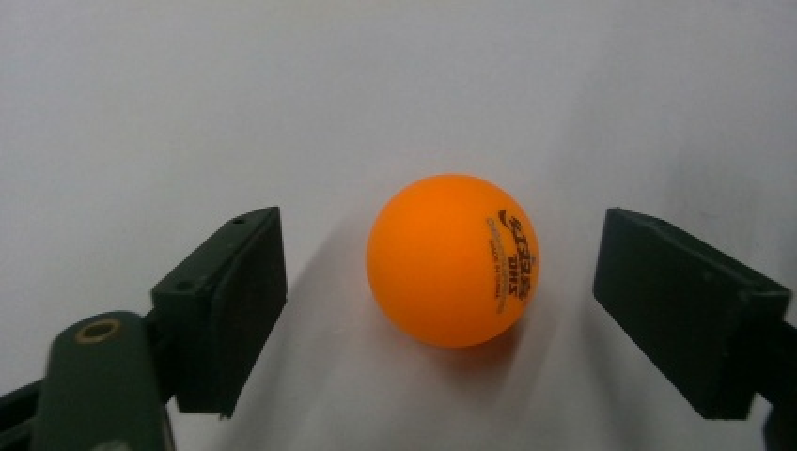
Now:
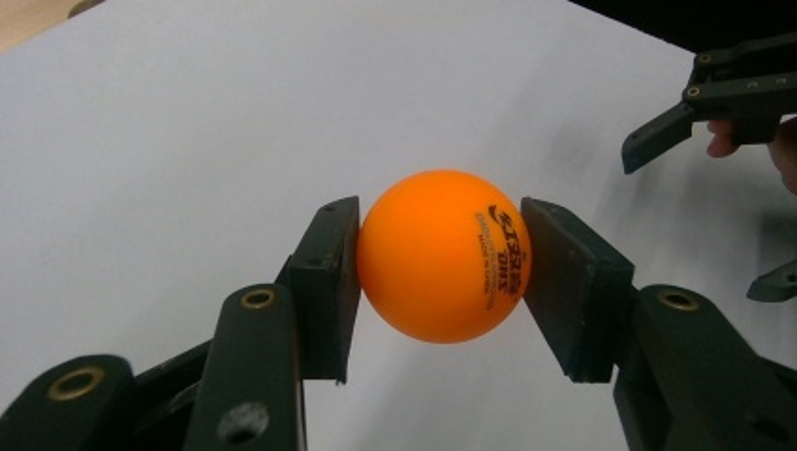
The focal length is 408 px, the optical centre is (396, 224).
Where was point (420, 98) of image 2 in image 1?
[378, 135]
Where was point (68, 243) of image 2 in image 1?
out of view
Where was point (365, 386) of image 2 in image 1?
out of view
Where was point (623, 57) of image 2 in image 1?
[739, 24]
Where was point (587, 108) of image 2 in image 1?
[703, 121]
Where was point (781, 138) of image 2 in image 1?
moved
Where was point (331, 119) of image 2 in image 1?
[191, 198]
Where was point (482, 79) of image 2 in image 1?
[496, 87]
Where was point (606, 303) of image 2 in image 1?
on the gripper
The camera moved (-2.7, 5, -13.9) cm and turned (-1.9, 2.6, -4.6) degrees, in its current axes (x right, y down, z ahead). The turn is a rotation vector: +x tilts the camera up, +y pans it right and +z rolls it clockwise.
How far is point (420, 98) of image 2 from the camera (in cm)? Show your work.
Same point in image 1: (378, 135)
Lens distortion: small
Without the rotation = (378, 135) rotated by (1.9, -2.6, 4.6) degrees = (367, 119)
Shift in x = 367 − 420 = -53 px
Pixels from centre = 367 − 396 = -29 px
Depth = (focal length × move right − pixels from centre × move ahead) ÷ shift = (408 × (-2.7) − (-29) × (-13.9)) ÷ (-53) = (-1101.6 − 403.1) ÷ (-53) = -1504.7 ÷ (-53) = 28.4 cm
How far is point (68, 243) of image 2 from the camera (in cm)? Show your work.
Same point in image 1: out of view, so can't triangulate
Estimated depth ≈ 19.7 cm
